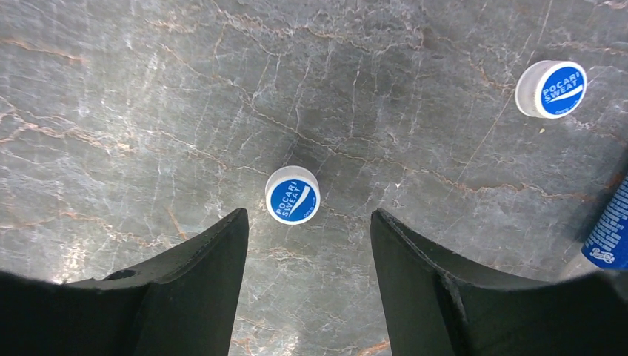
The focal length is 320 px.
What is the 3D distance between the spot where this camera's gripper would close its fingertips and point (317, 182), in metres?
0.038

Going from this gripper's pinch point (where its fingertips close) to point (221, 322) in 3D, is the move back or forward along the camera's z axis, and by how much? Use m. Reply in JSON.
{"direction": "back", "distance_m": 0.046}

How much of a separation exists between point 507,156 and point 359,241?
0.104 m

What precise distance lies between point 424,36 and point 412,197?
0.296ft

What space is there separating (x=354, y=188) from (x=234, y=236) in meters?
0.088

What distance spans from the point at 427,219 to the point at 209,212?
0.437ft

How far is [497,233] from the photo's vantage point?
8.35 inches

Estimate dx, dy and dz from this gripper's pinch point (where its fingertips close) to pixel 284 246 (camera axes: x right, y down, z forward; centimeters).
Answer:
(-1.6, 2.5, 4.8)

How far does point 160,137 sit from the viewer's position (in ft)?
0.546

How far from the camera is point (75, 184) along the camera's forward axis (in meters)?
0.170

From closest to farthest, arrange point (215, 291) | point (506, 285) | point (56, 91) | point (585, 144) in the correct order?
point (506, 285), point (215, 291), point (56, 91), point (585, 144)

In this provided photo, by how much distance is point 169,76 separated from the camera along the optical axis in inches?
6.17

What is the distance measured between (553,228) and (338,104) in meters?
0.174

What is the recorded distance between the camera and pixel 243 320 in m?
0.213

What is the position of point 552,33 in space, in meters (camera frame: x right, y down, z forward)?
(0.129, -0.078, 0.171)

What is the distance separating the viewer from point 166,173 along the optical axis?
0.568ft

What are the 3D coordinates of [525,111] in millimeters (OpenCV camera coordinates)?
(121, -38, 181)

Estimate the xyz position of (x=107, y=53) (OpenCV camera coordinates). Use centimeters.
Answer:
(-9.7, -5.9, 15.0)

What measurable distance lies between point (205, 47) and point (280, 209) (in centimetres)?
8.9

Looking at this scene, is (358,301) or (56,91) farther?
(358,301)

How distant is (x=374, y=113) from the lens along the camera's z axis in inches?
6.87

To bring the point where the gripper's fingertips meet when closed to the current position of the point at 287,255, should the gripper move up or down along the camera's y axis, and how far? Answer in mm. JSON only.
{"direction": "down", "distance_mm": 31}

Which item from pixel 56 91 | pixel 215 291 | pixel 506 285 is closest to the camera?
pixel 506 285

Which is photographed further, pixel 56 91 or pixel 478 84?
pixel 478 84

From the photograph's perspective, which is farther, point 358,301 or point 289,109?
point 358,301

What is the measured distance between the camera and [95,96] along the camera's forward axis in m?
0.156

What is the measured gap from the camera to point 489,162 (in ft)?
0.633
